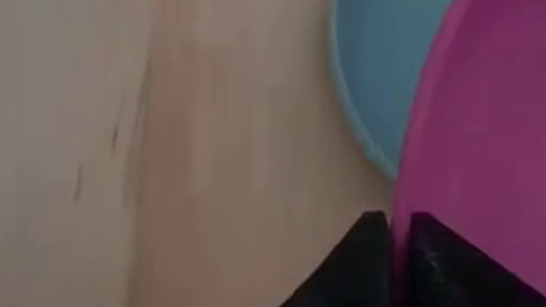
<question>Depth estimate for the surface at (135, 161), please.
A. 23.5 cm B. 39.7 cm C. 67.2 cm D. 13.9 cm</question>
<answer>A.</answer>
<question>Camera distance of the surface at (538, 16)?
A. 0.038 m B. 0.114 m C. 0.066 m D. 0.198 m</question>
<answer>B.</answer>
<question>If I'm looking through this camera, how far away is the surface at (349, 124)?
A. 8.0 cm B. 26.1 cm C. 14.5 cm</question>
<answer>B.</answer>
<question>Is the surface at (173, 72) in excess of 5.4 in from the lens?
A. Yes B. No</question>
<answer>A.</answer>
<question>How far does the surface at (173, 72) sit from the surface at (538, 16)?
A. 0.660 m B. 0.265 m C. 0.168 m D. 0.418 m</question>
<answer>C.</answer>
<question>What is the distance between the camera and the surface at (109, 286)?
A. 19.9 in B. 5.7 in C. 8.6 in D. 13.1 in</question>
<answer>C.</answer>
